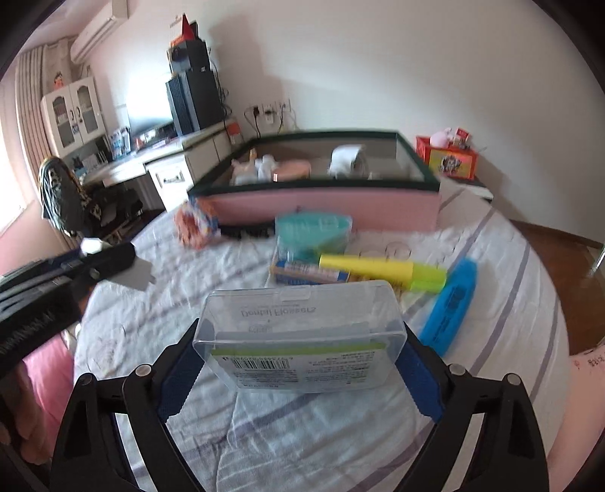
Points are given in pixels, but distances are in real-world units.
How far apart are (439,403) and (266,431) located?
0.098 meters

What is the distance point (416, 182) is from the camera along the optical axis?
0.192 meters

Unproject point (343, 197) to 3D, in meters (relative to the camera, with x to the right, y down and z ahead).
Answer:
(0.044, -0.059, 0.216)

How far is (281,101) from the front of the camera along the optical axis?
1141mm

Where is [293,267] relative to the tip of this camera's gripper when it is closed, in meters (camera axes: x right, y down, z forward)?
(-0.005, -0.030, 0.057)

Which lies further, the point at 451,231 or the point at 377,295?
the point at 451,231

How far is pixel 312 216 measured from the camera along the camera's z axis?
0.217 m

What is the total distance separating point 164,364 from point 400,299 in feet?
0.528

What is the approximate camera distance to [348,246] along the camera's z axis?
0.724ft

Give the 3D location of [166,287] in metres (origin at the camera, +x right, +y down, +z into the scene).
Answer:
(-0.133, 0.028, 0.209)

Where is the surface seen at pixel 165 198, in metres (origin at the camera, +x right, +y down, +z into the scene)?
(-0.744, -0.341, 1.123)

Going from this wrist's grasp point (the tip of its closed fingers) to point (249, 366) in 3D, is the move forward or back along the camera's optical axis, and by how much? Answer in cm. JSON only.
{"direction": "back", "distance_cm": 3.1}

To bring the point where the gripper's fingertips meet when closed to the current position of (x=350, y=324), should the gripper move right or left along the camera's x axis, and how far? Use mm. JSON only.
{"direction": "right", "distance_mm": 19}

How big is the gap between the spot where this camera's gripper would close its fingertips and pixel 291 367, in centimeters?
3.4

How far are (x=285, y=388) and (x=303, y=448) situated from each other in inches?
1.52

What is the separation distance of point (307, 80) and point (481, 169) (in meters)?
1.194

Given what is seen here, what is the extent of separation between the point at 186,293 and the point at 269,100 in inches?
53.58

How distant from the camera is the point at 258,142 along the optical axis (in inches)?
16.22

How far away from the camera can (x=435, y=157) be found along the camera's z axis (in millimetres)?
962

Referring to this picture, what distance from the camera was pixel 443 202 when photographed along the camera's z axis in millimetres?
256

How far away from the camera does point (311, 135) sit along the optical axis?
15.31 inches

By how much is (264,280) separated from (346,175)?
178 mm

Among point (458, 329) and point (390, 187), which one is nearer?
point (458, 329)

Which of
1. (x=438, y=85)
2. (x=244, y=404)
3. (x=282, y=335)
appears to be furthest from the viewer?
(x=438, y=85)

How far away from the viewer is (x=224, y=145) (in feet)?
3.929

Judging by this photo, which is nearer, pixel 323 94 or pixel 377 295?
pixel 377 295

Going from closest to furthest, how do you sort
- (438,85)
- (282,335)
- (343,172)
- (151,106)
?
(282,335) → (343,172) → (438,85) → (151,106)
